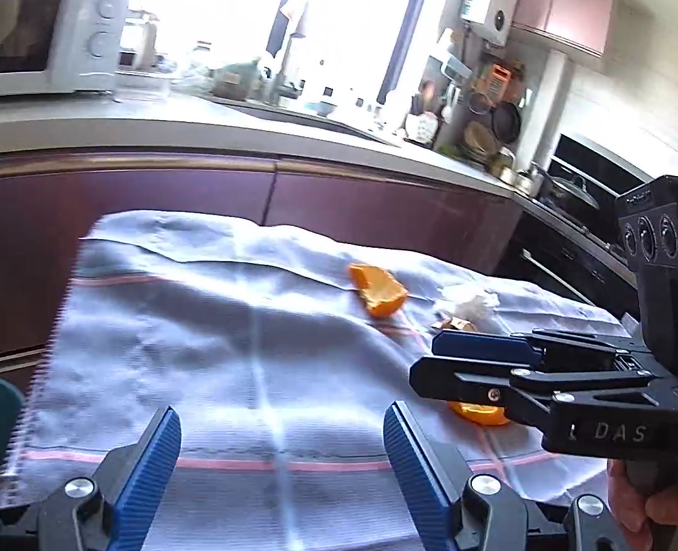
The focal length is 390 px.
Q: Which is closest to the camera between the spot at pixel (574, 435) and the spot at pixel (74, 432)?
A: In this photo, of the spot at pixel (574, 435) and the spot at pixel (74, 432), the one closer to the camera is the spot at pixel (574, 435).
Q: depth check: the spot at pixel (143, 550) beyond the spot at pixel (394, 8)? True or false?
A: False.
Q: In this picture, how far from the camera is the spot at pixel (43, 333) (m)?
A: In camera coordinates, the spot at pixel (43, 333) has a depth of 0.472 m.
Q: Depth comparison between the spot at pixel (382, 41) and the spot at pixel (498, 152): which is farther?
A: Out of the spot at pixel (382, 41) and the spot at pixel (498, 152), the one further from the camera is the spot at pixel (498, 152).
